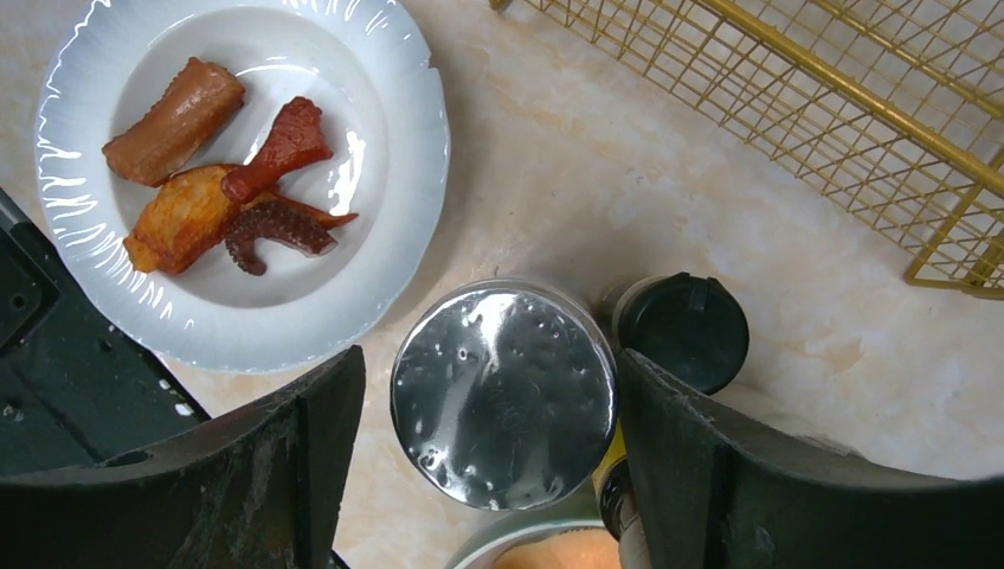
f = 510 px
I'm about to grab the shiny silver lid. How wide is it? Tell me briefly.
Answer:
Looks like 5.6 cm.
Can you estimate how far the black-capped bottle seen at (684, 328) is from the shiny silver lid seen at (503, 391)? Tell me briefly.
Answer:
Roughly 7.2 cm.
